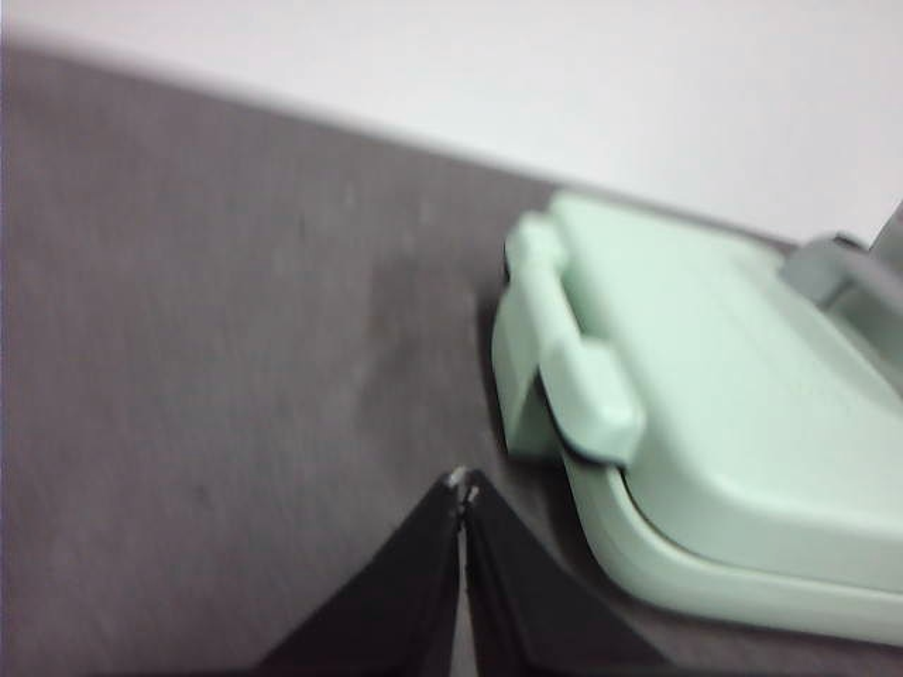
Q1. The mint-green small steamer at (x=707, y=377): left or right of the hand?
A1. right

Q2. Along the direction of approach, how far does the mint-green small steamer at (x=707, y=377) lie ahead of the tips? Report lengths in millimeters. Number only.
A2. 128

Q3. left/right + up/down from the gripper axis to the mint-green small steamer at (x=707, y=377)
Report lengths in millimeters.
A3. right 96, then down 32

